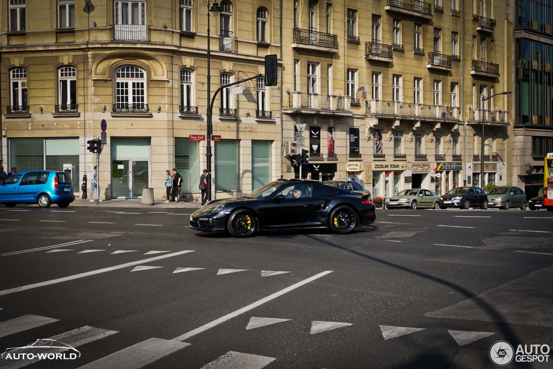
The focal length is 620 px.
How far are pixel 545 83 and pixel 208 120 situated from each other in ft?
137

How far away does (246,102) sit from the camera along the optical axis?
3709 cm

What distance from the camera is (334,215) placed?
15625 mm

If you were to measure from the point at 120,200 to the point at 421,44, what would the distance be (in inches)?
1060

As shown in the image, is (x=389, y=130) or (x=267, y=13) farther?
(x=389, y=130)

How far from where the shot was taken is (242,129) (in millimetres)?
36938

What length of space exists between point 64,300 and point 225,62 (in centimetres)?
2907

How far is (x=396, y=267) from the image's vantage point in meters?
10.7

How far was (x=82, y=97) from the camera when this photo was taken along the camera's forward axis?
3309 cm

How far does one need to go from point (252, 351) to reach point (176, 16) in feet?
99.8

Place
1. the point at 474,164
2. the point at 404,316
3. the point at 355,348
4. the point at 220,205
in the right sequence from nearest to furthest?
the point at 355,348
the point at 404,316
the point at 220,205
the point at 474,164

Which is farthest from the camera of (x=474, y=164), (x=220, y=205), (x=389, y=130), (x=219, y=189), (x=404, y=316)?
(x=474, y=164)

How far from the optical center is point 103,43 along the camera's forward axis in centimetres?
3256

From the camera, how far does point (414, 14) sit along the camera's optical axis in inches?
1817

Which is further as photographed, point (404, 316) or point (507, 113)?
point (507, 113)

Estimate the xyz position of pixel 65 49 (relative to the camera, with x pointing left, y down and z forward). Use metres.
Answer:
(11.21, -7.16, 33.06)

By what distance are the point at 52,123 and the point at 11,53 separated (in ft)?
14.6

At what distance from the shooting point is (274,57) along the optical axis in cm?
2530

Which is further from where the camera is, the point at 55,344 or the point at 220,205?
the point at 220,205

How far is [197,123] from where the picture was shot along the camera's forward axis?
35.1 m

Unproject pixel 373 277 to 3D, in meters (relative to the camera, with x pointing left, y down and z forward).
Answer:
(-1.50, 1.45, 9.70)

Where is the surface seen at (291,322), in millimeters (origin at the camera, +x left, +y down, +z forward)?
(-167, 1548, 6973)

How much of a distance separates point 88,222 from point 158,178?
14746 millimetres
